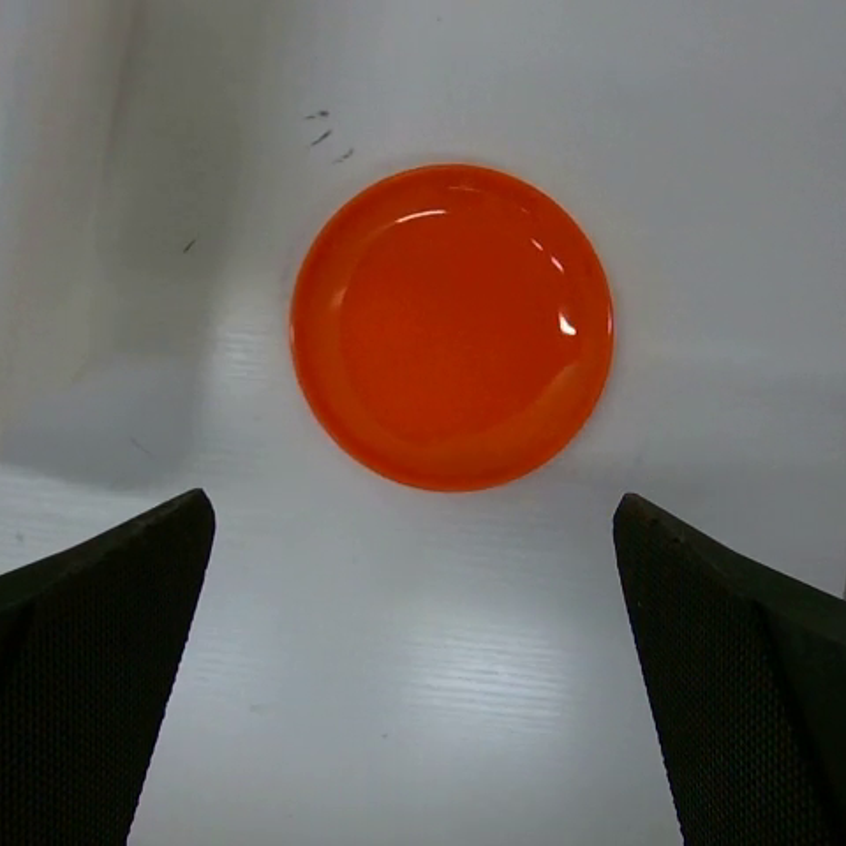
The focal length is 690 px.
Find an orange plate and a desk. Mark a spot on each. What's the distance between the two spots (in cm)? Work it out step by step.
Orange plate: at (452, 326), depth ≈ 33.5 cm
Desk: at (741, 177), depth ≈ 34.4 cm
Gap across the image ≈ 16.4 cm
Depth gap = 34.4 − 33.5 = 0.9 cm
Straight-line distance = √(gap across the image² + depth gap²) = √(16.4² + 0.9²) = 16.4 cm
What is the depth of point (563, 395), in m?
0.337
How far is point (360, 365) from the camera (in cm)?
33.3
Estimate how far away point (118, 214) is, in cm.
32.3
